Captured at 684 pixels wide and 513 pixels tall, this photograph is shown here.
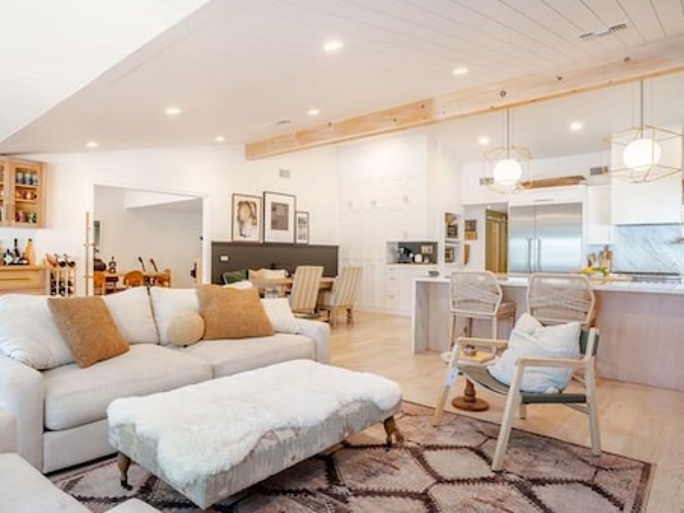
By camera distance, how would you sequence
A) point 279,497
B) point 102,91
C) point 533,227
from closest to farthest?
1. point 279,497
2. point 102,91
3. point 533,227

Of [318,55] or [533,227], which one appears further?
[533,227]

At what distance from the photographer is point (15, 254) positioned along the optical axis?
15.7ft

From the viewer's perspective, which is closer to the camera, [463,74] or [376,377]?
[376,377]

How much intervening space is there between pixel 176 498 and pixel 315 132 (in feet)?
15.2

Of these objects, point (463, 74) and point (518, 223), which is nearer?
point (463, 74)

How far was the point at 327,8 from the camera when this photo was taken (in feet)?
7.87

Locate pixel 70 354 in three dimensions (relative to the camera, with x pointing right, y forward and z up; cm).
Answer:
(-161, 250, -58)

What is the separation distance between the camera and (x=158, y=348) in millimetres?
2888

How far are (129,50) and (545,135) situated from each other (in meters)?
6.28

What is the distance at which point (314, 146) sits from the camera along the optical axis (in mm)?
5885

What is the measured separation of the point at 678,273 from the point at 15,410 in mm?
7907

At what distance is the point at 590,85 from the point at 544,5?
1379 mm

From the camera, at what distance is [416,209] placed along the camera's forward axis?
805 centimetres

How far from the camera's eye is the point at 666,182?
641 cm

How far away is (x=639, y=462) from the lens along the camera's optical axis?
2505mm

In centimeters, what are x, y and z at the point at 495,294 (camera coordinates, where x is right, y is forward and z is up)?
(141, 421, -35)

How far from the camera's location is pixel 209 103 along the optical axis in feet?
12.9

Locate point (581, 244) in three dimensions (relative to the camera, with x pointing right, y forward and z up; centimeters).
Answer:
(378, 729, 19)

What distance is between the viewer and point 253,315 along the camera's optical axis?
343 centimetres

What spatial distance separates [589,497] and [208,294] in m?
2.63

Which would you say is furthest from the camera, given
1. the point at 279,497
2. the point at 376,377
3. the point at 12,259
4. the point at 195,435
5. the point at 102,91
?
the point at 12,259

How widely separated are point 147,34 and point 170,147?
4.30 meters
